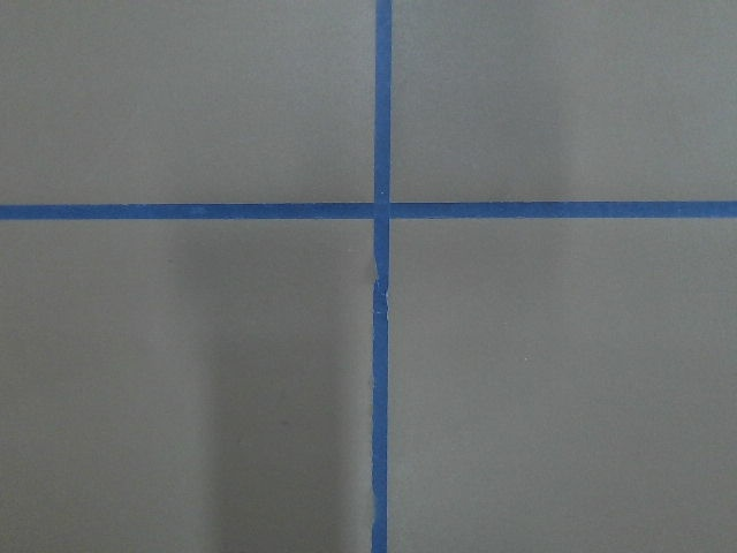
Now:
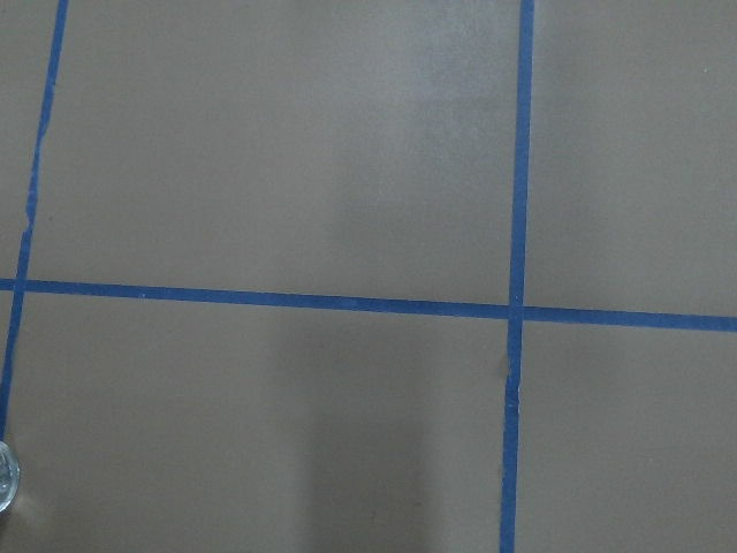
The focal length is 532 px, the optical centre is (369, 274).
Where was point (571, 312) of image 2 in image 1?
[442, 207]
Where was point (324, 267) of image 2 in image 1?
[166, 171]
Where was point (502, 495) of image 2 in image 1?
[373, 406]
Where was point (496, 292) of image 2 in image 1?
[360, 188]
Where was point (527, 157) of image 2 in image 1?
[391, 27]
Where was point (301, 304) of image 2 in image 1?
[143, 215]
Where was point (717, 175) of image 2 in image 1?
[602, 40]
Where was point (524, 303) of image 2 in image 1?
[390, 199]
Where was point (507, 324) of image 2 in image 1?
[373, 224]
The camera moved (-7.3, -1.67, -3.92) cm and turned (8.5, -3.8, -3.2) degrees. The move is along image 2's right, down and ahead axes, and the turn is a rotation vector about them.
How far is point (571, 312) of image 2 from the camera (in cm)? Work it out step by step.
Match in image 1: (442, 207)
Lens distortion: small
Corrected for the turn = (442, 207) rotated by (-8.5, 3.8, 3.2) degrees = (479, 291)
Parallax in x = 479 - 571 = -92 px
Pixels from centre = 479 - 369 = 110 px
Depth = (focal length * move right - pixels from centre * move ahead) / parallax = (532 * (-7.3) - 110 * (-3.92)) / (-92) = (-3883.6 - (-431.2)) / (-92) = -3452.4 / (-92) = 37.5 cm
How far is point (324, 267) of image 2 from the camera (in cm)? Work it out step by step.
Match in image 1: (166, 171)
Lens distortion: small
Corrected for the turn = (166, 171) rotated by (-8.5, 3.8, 3.2) degrees = (212, 243)
Parallax in x = 212 - 324 = -112 px
Pixels from centre = 212 - 369 = -157 px
Depth = (focal length * move right - pixels from centre * move ahead) / parallax = (532 * (-7.3) - (-157) * (-3.92)) / (-112) = (-3883.6 - 615.44) / (-112) = -4499.04 / (-112) = 40.2 cm
